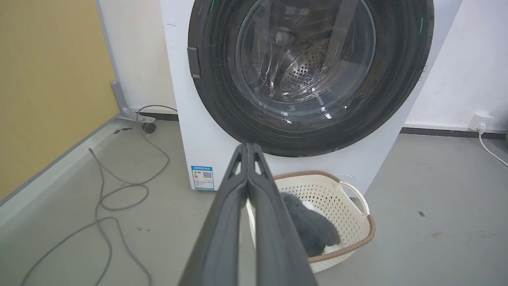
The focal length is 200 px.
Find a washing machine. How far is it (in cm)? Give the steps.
Pixel: (300, 72)
Edge pixels: (175, 96), (416, 96)
Apparent span = 416 - 175 = 241 px
Actual span ≈ 59.4 cm
Depth = focal length * actual span / apparent span = 200 * 59.4 / 241 = 49.3 cm
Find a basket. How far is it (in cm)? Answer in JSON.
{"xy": [314, 186], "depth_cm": 61.2}
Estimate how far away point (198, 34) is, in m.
0.38
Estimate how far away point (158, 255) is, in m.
0.53
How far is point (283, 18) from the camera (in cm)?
41.6
